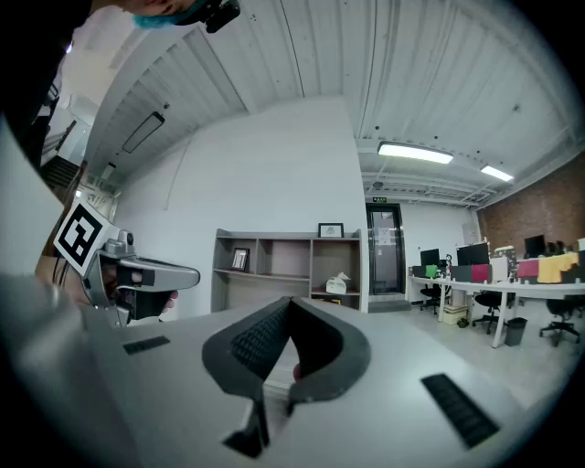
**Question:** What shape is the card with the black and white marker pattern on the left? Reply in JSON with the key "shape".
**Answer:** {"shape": "square"}

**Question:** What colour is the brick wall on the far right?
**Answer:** Reddish brown

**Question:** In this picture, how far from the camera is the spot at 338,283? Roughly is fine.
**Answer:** 63 centimetres

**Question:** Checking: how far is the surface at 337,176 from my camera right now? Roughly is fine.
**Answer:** 89 centimetres

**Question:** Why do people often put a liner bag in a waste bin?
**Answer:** It keeps the bin clean and makes the rubbish easy to lift out.

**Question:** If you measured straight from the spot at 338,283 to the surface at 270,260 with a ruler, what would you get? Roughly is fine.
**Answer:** 44 centimetres

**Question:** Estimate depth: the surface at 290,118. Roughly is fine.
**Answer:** 113 centimetres

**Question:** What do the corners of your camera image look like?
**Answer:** The corners are dark, as is common with a fisheye lens.

